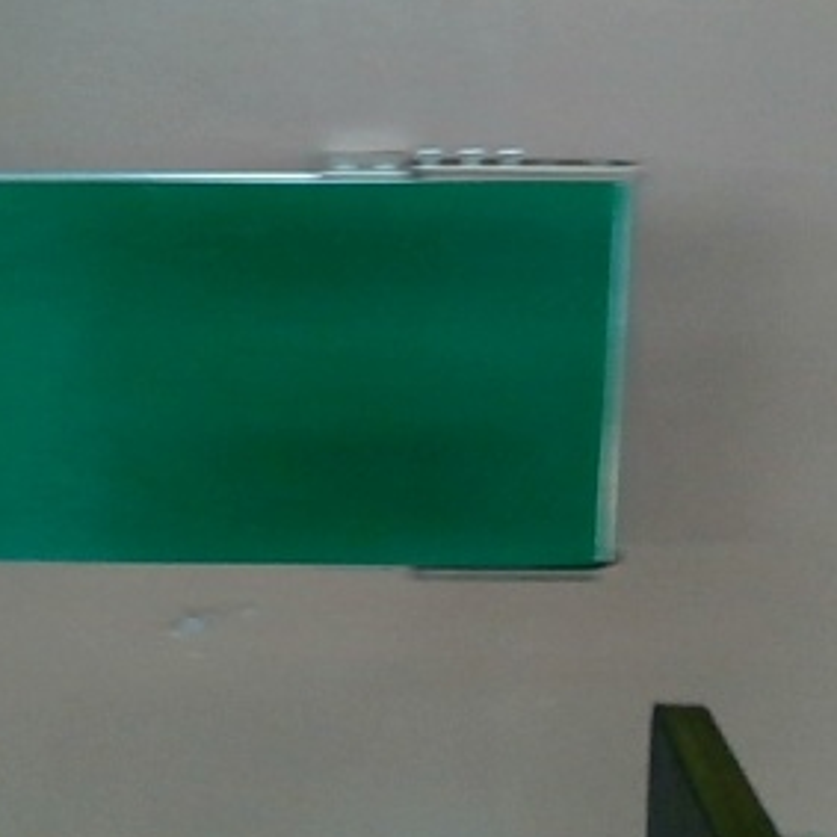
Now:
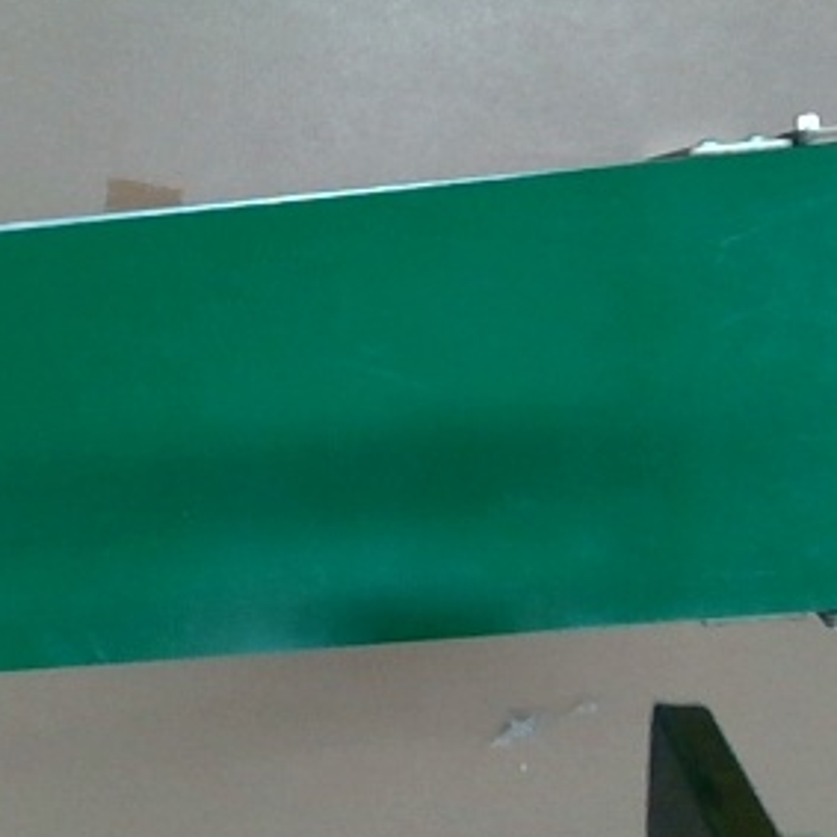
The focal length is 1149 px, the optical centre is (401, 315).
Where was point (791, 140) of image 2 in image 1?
[411, 174]
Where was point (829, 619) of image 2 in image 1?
[420, 573]
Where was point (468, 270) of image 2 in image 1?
[121, 261]
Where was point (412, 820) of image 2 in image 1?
[100, 691]
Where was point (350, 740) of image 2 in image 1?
[48, 624]
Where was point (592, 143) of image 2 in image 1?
[278, 133]
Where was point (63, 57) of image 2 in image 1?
out of view
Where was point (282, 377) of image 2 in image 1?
out of view
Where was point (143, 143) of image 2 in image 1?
out of view
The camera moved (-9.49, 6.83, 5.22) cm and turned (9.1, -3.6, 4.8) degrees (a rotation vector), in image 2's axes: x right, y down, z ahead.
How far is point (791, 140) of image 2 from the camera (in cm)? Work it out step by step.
Match in image 1: (411, 174)
Lens distortion: small
Corrected for the turn = (411, 174) rotated by (-9.1, 3.6, -4.8) degrees = (479, 354)
Disparity in x = 479 - 791 = -312 px
Pixels from centre = 479 - 401 = 78 px
Depth = (focal length × move right - pixels from centre × move ahead) / disparity = (1149 × (-9.49) - 78 × 5.22) / (-312) = (-10904.01 - 407.16) / (-312) = -11311.17 / (-312) = 36.3 cm
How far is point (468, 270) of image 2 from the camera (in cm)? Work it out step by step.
Match in image 1: (121, 261)
Lens distortion: small
Corrected for the turn = (121, 261) rotated by (-9.1, 3.6, -4.8) degrees = (199, 464)
Disparity in x = 199 - 468 = -269 px
Pixels from centre = 199 - 401 = -202 px
Depth = (focal length × move right - pixels from centre × move ahead) / disparity = (1149 × (-9.49) - (-202) × 5.22) / (-269) = (-10904.01 - (-1054.44)) / (-269) = -9849.57 / (-269) = 36.6 cm
